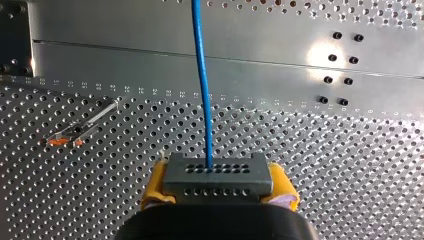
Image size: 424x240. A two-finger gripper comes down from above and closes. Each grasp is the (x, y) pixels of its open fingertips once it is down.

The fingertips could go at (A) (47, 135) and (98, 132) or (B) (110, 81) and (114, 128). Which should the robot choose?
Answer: A

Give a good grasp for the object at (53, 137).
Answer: [[69, 115], [78, 148]]

